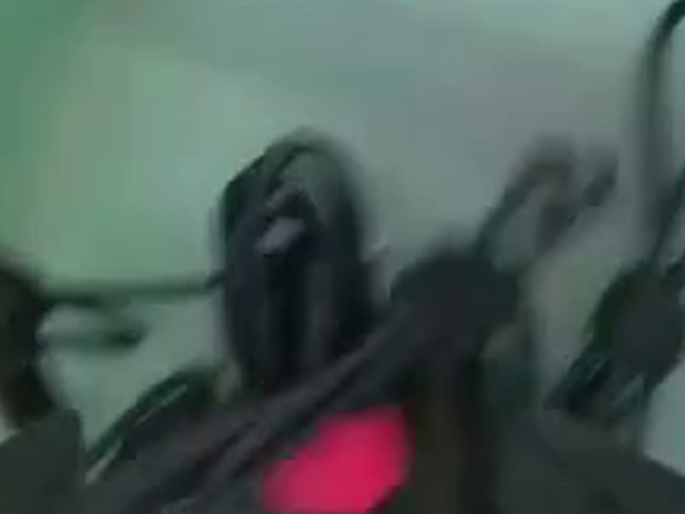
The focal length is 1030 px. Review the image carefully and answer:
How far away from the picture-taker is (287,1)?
229mm

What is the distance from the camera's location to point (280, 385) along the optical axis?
19.8 centimetres

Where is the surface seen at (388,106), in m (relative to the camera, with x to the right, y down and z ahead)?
(0.009, -0.032, 0.226)

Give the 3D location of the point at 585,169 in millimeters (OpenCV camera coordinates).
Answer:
(48, -18, 218)

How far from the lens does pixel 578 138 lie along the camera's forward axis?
218 mm

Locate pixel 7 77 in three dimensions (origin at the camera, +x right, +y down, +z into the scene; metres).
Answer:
(-0.075, -0.040, 0.221)

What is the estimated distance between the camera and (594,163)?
0.218m

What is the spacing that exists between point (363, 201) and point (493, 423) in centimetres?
5.5

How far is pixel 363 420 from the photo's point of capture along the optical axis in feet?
0.656

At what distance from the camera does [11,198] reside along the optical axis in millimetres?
240

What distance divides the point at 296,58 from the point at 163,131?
0.035 metres

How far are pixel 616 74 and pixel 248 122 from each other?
0.255ft

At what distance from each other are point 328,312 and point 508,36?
0.070 m

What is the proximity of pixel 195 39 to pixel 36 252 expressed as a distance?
64mm

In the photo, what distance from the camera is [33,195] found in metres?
0.242

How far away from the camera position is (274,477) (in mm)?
200

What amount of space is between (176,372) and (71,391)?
0.092 feet

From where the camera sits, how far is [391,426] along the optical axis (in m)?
0.202
